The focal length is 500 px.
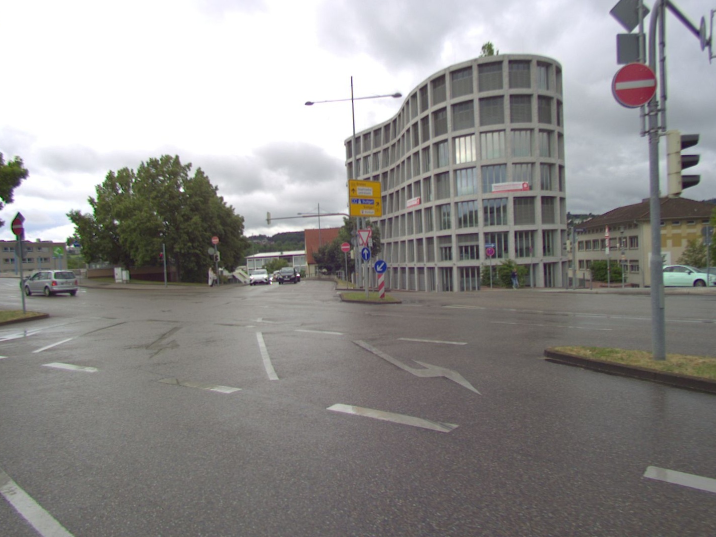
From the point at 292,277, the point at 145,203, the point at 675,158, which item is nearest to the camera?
the point at 675,158

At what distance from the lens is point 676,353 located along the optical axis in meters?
7.46

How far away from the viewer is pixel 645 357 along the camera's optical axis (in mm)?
7345

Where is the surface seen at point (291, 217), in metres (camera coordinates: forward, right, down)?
(37.10, -4.95, -3.66)

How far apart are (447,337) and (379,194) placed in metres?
14.5

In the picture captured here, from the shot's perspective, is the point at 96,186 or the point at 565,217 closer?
the point at 96,186

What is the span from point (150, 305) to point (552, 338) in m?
19.3

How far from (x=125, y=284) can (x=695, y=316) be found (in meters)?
43.5

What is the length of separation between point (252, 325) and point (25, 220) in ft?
31.9

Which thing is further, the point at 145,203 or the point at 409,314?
the point at 145,203

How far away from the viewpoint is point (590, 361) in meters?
7.41

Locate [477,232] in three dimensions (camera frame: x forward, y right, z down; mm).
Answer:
(56112, 13226, -3931)

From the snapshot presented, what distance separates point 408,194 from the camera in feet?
224

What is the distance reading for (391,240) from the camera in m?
73.9

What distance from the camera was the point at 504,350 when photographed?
8904 millimetres

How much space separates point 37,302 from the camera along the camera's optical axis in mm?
27712

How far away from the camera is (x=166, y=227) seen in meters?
46.7

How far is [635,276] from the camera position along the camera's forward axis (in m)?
73.7

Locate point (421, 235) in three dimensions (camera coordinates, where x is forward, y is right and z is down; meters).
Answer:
(63.78, 7.97, -4.10)

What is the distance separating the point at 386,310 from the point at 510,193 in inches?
1628

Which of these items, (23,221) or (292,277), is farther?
(292,277)

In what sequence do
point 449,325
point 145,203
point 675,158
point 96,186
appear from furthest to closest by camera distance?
point 96,186 → point 145,203 → point 449,325 → point 675,158

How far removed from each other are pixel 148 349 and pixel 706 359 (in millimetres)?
9510
